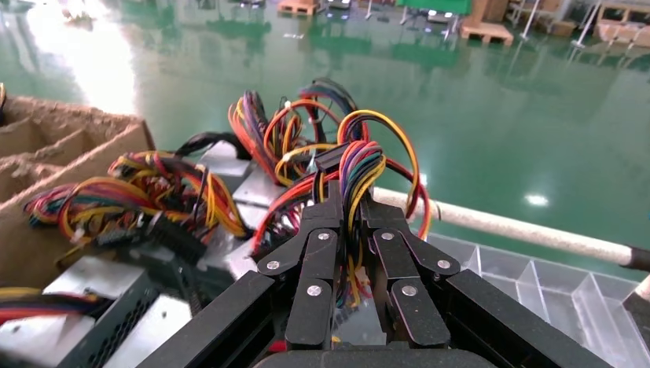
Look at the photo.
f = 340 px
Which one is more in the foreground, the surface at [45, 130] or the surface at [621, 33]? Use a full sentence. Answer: Of the surface at [45, 130] and the surface at [621, 33], nearest the camera position is the surface at [45, 130].
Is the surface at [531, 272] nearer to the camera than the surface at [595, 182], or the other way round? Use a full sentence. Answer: Checking the surface at [595, 182] against the surface at [531, 272], the one with less depth is the surface at [531, 272].
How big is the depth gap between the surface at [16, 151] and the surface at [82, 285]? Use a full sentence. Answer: The additional distance from the camera to the surface at [16, 151], beyond the surface at [82, 285], is 16.8 cm.
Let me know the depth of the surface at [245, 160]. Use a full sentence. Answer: From the lens, the surface at [245, 160] is about 42.3 cm away.
